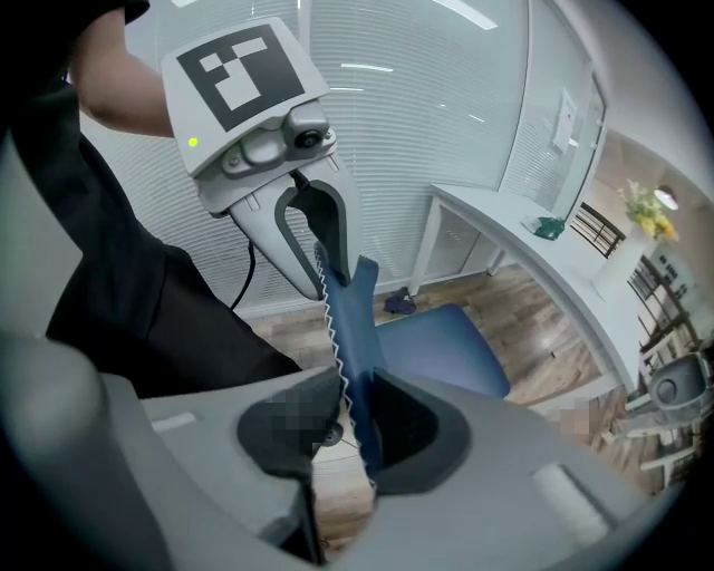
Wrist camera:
distance from camera to pixel column 513, row 326?
1030mm

Range to pixel column 440, row 265?
1219mm

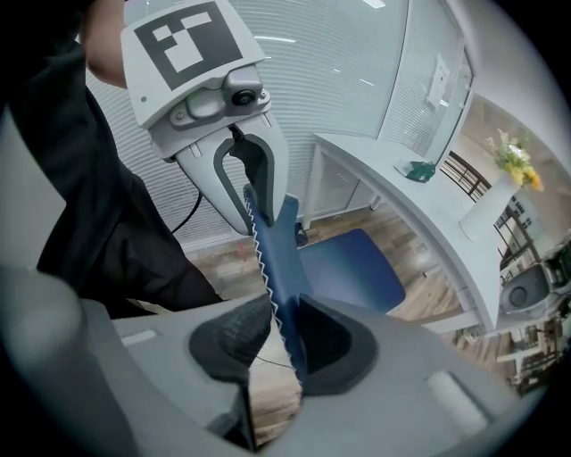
distance from camera to pixel column 196, row 120?
70mm

Range to pixel column 409, row 203?
302mm

